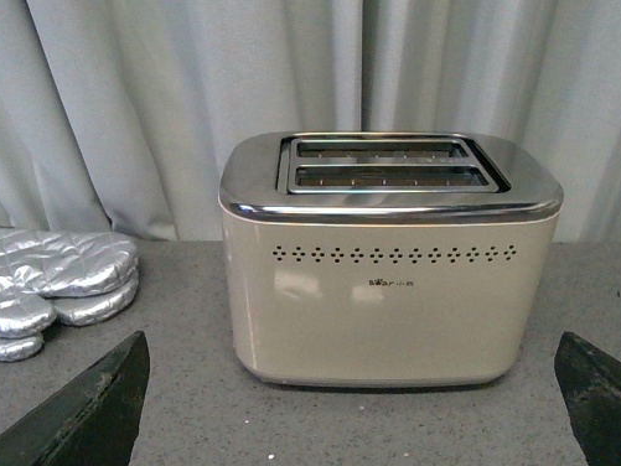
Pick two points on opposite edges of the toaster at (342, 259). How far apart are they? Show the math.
Actual span ≈ 22.8 cm
Edge pixels: (227, 259), (544, 259)
Apparent span = 544 - 227 = 317 px
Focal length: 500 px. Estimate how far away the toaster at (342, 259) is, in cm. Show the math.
Depth = focal length × actual span / apparent span = 500 × 22.8 / 317 = 36.0 cm
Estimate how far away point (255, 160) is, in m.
0.388
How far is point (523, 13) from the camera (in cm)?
50.0
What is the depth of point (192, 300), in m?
0.524
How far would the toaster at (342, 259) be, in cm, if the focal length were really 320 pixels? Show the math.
Depth = focal length × actual span / apparent span = 320 × 22.8 / 317 = 23.0 cm
